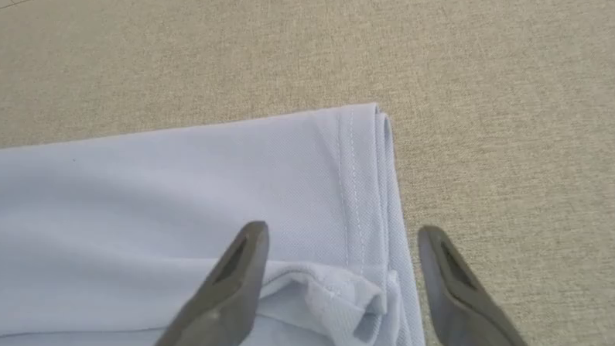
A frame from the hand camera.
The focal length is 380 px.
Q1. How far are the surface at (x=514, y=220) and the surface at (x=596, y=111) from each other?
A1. Estimated: 73 millimeters.

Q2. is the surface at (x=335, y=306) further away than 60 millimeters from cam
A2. yes

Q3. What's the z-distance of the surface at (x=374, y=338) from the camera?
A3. Estimated at 139 millimeters.

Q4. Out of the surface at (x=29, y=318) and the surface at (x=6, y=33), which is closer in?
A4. The surface at (x=29, y=318) is closer.

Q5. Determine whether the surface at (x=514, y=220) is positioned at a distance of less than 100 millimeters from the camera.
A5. no

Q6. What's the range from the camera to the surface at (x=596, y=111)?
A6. Roughly 175 millimeters from the viewpoint.

